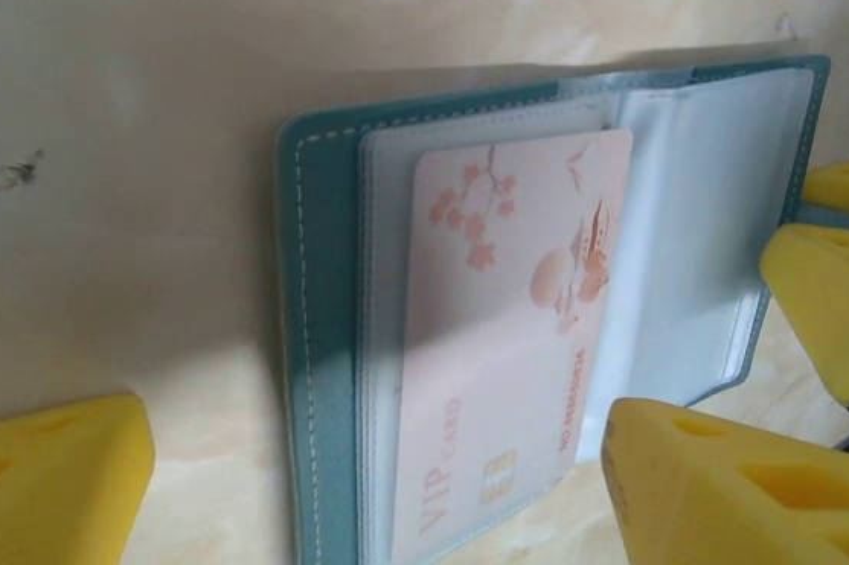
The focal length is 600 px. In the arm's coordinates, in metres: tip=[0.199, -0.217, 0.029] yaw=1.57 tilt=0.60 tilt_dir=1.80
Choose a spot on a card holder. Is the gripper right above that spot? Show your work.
Card holder: at (326, 337)
Where the gripper would land: (339, 388)
Offset right in the image ≈ -0.002 m
Offset up in the image ≈ 0.011 m
Image right, in the arm's axes = (cos(yaw), sin(yaw)) = (cos(1.57), sin(1.57)) = (0.001, 1.000)
Image up, in the arm's axes = (-sin(yaw), cos(yaw)) = (-1.000, 0.001)
Move = offset right · image right + offset up · image up = -0.002 · (0.001, 1.000) + 0.011 · (-1.000, 0.001) = (-0.011, -0.002) m
Goal = tip + move = (0.199, -0.217) + (-0.011, -0.002) = (0.188, -0.219) m
Distance to move = √((-0.011)² + (-0.002)²) = 0.011 m
Lined up (within 0.02 m)? 0.011 < 0.02, so yes
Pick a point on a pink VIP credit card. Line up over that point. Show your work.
Pink VIP credit card: at (517, 322)
Where the gripper would land: (339, 388)
Offset right in the image ≈ 0.038 m
Offset up in the image ≈ 0.003 m
Image right, in the arm's axes = (cos(yaw), sin(yaw)) = (cos(1.57), sin(1.57)) = (0.001, 1.000)
Image up, in the arm's axes = (-sin(yaw), cos(yaw)) = (-1.000, 0.001)
Move = offset right · image right + offset up · image up = 0.038 · (0.001, 1.000) + 0.003 · (-1.000, 0.001) = (-0.003, 0.038) m
Goal = tip + move = (0.199, -0.217) + (-0.003, 0.038) = (0.196, -0.179) m
Distance to move = √((-0.003)² + 0.038²) = 0.038 m
Already lined up (within 0.02 m)? 0.038 ≥ 0.02, so no
